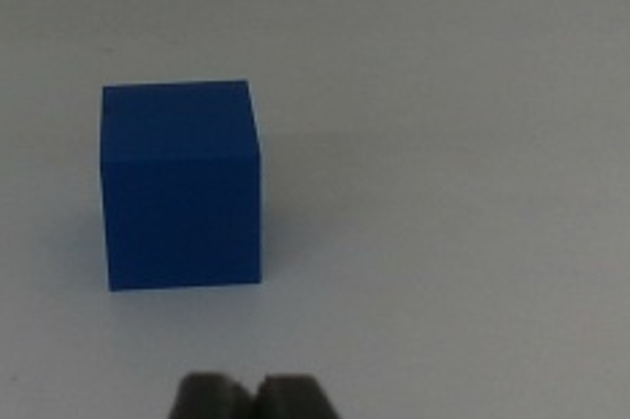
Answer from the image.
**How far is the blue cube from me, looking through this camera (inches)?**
Looks like 15.1 inches.

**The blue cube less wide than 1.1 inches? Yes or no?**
No.

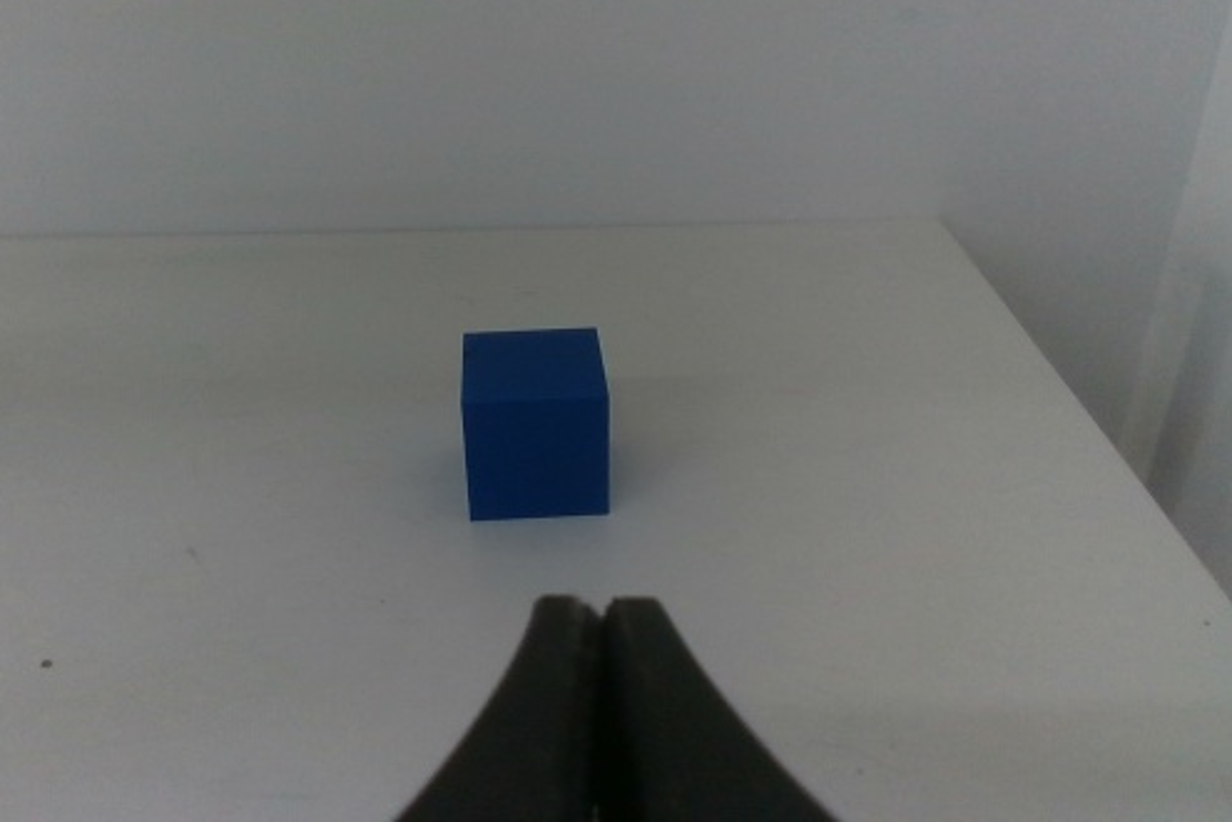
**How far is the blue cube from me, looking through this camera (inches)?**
Looks like 15.1 inches.

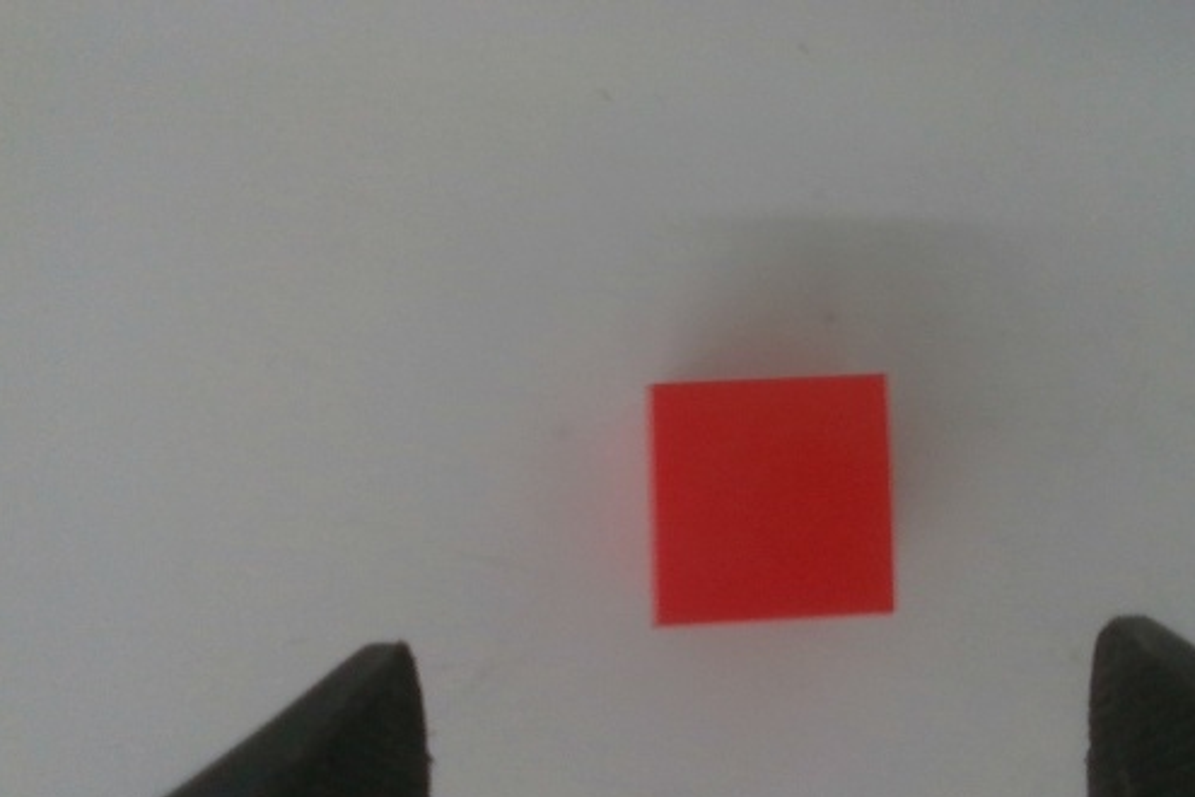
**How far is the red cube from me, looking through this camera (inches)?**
Looks like 8.9 inches.

